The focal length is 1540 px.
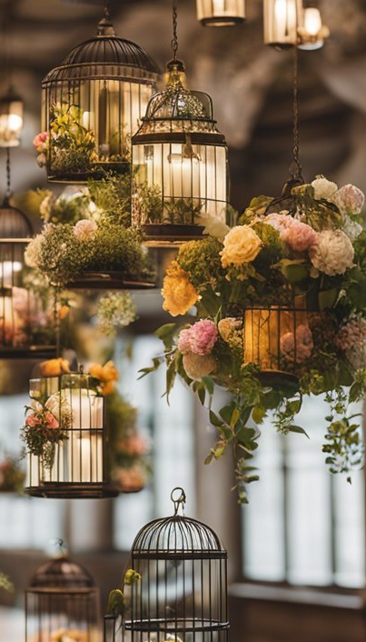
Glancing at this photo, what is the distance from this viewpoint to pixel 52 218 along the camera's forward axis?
19.1 feet

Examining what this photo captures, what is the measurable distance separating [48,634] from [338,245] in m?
2.79

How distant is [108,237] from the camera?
5.56 meters

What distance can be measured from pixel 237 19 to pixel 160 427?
514 cm

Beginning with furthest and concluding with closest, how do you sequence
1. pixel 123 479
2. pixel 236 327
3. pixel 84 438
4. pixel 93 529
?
pixel 93 529
pixel 123 479
pixel 84 438
pixel 236 327

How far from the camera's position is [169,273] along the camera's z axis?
17.0 feet

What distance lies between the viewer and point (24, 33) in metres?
10.4

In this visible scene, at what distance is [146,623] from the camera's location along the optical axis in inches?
220

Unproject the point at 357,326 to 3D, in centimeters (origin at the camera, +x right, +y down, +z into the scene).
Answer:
(56, 2, 492)

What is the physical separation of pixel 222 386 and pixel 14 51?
232 inches

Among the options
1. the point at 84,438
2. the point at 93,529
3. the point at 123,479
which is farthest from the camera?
the point at 93,529

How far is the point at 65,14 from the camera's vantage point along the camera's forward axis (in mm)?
10312

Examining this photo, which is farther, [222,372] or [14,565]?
[14,565]

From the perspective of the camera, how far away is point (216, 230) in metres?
5.11

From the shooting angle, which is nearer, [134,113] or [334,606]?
[134,113]

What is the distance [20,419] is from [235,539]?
3533mm

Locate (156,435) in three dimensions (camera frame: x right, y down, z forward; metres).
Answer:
(-0.19, 0.83, 11.25)

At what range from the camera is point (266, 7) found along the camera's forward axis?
21.7 feet

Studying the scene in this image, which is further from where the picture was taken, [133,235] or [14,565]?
[14,565]

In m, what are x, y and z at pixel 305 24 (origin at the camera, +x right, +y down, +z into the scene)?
(0.53, -1.29, 6.65)

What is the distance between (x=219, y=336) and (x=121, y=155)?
90 centimetres

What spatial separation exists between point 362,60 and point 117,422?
241 cm

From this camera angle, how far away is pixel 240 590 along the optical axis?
977 cm
